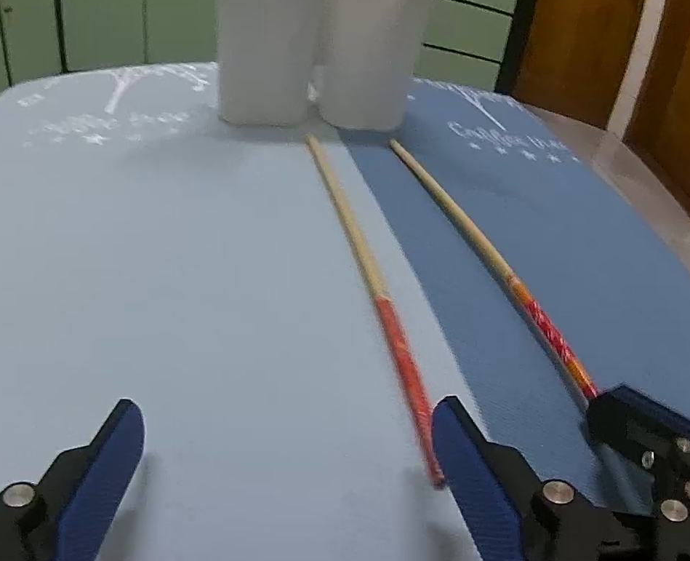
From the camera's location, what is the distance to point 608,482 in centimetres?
13.9

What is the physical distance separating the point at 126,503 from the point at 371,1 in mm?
302

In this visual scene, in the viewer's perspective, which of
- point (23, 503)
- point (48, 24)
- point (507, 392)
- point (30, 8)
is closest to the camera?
point (23, 503)

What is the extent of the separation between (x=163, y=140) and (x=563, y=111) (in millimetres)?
2729

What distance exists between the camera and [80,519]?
6.6cm

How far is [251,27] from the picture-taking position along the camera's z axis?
0.25 meters

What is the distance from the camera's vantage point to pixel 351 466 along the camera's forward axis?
0.437 feet

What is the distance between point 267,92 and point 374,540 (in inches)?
10.92

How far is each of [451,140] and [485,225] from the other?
4.62 inches

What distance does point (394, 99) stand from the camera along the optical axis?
12.38 inches

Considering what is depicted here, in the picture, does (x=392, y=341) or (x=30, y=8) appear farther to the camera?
(x=30, y=8)

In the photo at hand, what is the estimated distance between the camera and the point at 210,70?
382 mm

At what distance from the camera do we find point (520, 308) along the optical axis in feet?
0.67

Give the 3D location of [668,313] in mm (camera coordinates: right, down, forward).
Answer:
(206, 20, 227)

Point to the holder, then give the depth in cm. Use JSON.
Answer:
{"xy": [334, 43], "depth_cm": 28.0}

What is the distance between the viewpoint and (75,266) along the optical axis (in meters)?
0.17

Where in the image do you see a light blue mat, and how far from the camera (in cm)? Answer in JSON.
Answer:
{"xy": [70, 261], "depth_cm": 17.7}

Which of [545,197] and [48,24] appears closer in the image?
[545,197]

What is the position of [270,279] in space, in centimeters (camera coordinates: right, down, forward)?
(-3.2, 0.0, 19.0)
